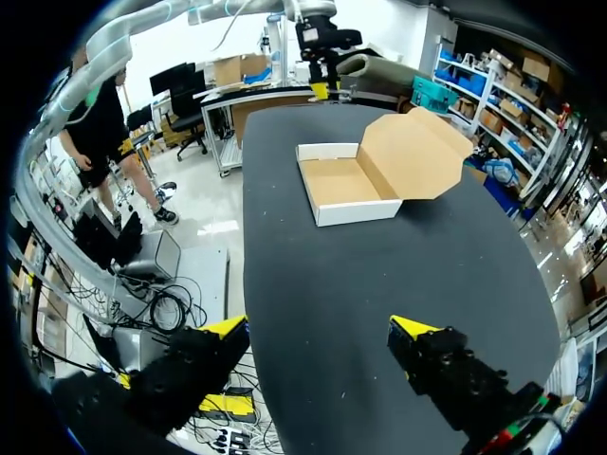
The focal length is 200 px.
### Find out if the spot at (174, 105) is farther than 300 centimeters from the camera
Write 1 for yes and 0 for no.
0

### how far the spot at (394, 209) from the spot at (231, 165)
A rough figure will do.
159 centimeters.

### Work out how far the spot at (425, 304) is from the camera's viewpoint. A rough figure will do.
25 centimeters.

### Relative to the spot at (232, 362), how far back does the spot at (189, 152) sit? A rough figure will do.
185 centimeters.

